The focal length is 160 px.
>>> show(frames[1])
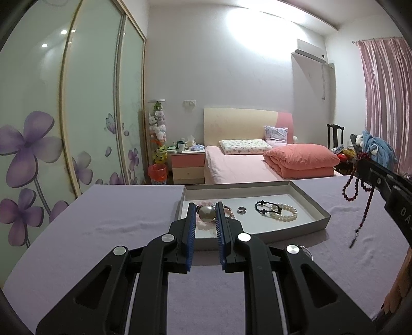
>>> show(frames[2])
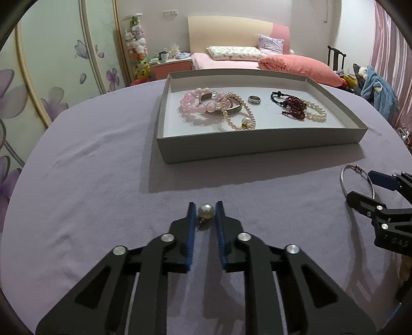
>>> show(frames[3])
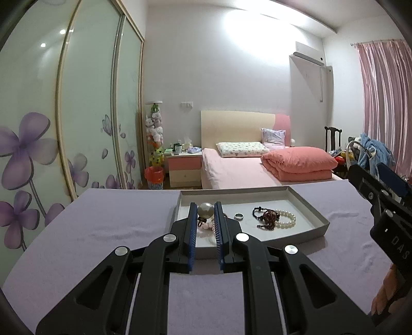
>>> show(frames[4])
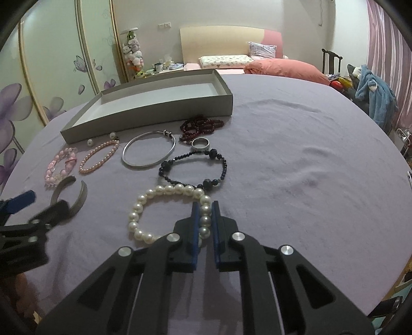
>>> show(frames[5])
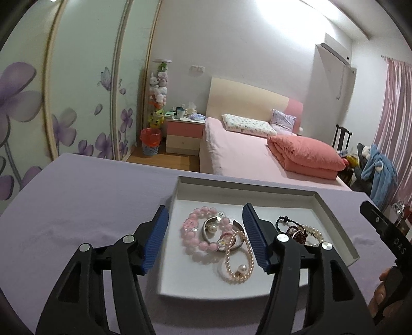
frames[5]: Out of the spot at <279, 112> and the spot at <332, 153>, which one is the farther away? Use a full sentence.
For the spot at <279, 112> versus the spot at <332, 153>, the deeper object is the spot at <279, 112>.

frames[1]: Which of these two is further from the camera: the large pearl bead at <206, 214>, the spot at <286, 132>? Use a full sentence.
Between the large pearl bead at <206, 214> and the spot at <286, 132>, the one lying at greater depth is the spot at <286, 132>.

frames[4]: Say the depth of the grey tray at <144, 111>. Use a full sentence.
The grey tray at <144, 111> is at a depth of 0.21 metres.

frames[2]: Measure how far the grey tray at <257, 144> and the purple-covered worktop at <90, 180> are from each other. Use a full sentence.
The distance from the grey tray at <257, 144> to the purple-covered worktop at <90, 180> is 0.19 metres.

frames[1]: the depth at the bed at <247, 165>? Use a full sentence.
Measured from the camera, the bed at <247, 165> is 1.57 metres away.

